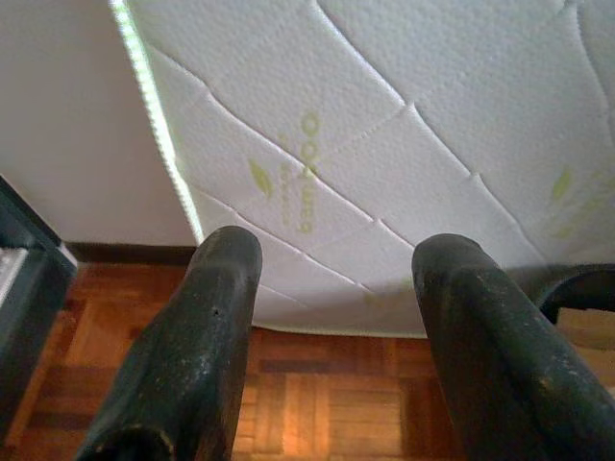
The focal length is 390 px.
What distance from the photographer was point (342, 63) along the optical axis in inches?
9.88

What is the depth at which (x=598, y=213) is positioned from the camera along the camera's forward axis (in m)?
0.389

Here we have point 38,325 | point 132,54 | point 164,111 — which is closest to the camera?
point 132,54

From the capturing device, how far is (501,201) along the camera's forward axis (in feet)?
1.223

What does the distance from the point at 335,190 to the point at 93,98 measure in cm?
29.9

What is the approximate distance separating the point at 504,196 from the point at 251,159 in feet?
0.779

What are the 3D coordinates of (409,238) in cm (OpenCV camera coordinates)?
(11.0, 1.0, 43.2)

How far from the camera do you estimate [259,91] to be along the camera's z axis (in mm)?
270

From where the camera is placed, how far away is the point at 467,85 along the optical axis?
0.264m

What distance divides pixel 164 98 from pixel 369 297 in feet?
1.327

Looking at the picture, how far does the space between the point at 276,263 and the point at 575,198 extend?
1.069 feet

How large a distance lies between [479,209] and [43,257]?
73.5 centimetres

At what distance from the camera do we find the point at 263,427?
0.652 metres

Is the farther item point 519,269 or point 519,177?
point 519,269

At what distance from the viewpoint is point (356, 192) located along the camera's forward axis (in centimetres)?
36.4

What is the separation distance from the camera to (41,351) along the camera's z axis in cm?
71.5

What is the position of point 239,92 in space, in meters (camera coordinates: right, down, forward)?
(-0.049, -0.095, 0.271)

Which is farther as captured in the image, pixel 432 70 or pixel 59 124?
pixel 59 124

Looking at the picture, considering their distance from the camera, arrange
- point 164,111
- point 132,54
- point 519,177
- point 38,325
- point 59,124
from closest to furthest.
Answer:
1. point 132,54
2. point 164,111
3. point 519,177
4. point 59,124
5. point 38,325

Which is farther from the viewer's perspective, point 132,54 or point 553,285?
point 553,285

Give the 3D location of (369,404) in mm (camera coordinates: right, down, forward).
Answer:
(102, 307, 678)

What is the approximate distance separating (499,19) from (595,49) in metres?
0.069

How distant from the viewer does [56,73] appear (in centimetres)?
41.1
